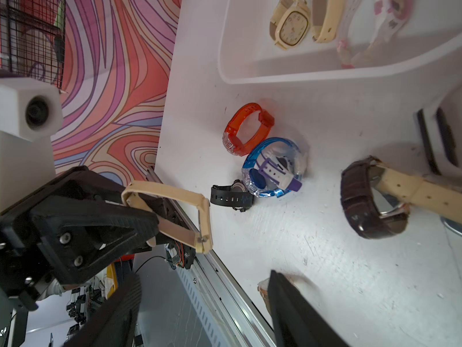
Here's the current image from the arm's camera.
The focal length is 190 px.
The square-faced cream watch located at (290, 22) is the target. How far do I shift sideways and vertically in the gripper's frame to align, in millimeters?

right: 96 mm, up: 134 mm

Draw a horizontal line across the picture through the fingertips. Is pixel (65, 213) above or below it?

above

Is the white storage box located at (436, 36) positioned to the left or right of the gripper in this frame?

right

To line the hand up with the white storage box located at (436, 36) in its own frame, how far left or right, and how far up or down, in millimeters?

right: 172 mm, up: 108 mm

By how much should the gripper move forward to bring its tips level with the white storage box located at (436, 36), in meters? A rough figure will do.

0.11 m

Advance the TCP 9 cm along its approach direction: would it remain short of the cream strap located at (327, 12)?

yes

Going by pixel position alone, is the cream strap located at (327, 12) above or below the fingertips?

above

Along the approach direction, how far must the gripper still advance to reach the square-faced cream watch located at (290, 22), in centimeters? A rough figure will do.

22 cm

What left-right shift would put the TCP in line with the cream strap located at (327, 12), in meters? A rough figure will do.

right: 0.12 m

